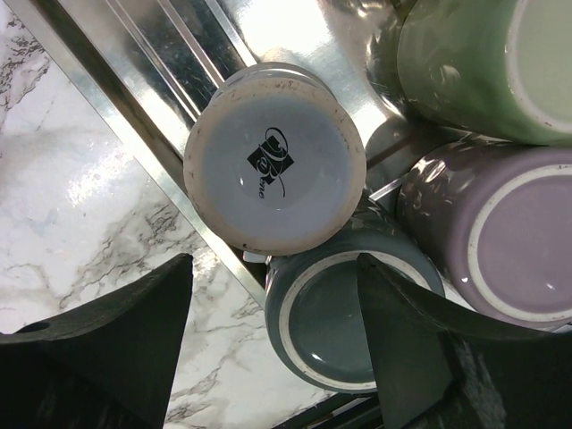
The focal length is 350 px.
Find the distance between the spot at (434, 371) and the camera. 2.8 inches
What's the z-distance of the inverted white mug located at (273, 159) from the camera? 5.0 inches
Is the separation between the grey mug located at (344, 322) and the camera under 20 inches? Yes
